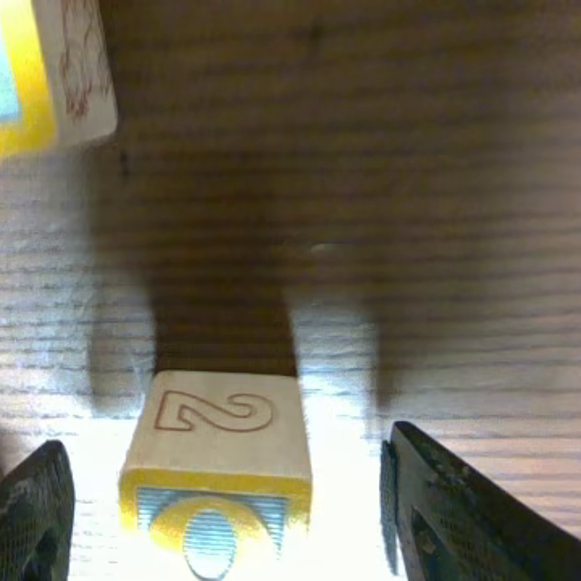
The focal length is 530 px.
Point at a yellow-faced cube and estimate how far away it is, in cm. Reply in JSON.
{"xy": [215, 475], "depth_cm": 7.8}
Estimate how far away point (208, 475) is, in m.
0.078
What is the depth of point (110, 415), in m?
0.110
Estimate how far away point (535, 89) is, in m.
0.085
